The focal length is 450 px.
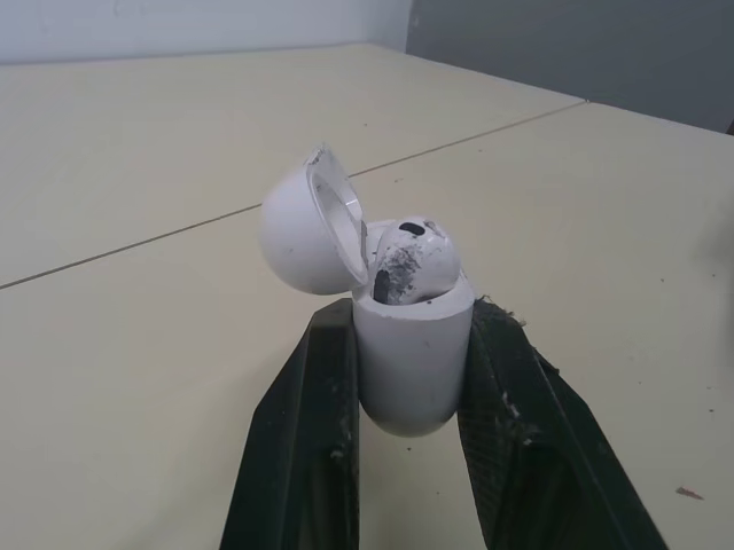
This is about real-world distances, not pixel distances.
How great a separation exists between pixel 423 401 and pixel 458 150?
1.077 ft

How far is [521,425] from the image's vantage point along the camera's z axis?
0.199ft

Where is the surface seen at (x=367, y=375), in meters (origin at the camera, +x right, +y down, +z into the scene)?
(0.000, 0.017, 0.076)

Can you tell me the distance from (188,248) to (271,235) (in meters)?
0.172

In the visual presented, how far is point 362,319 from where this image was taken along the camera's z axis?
0.072 m

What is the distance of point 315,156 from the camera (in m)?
0.074

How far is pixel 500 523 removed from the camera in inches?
2.60

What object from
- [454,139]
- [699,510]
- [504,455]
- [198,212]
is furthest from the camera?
[454,139]

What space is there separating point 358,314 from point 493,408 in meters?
0.025

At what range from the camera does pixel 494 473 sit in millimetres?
66

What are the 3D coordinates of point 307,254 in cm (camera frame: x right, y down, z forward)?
(-0.9, -0.3, 6.7)

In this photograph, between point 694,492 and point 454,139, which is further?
point 454,139

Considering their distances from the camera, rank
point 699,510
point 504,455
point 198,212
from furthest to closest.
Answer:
point 198,212 > point 699,510 > point 504,455

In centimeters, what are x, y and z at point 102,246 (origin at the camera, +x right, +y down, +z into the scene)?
(-13.0, -1.4, 21.9)

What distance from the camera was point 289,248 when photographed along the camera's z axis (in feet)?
0.222

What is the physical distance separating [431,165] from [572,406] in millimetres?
293

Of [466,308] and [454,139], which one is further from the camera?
[454,139]

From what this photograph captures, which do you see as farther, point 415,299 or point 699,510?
point 699,510

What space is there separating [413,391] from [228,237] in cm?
18.3

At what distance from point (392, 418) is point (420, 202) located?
0.717ft

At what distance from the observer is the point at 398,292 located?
70 mm

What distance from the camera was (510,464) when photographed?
62mm

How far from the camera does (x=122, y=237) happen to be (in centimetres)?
22.7
